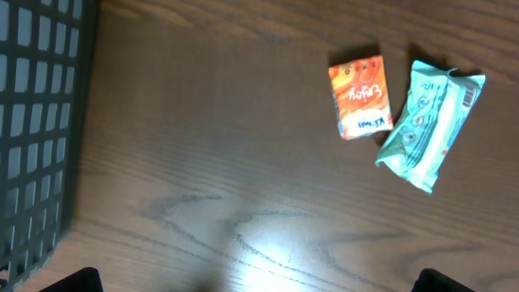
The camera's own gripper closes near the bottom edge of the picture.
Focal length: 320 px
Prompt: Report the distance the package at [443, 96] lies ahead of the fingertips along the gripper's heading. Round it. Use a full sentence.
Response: The approach depth from the fingertips to the package at [443, 96] is about 0.25 meters.

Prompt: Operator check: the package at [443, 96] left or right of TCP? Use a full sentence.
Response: With respect to the fingers, the package at [443, 96] is located on the right.

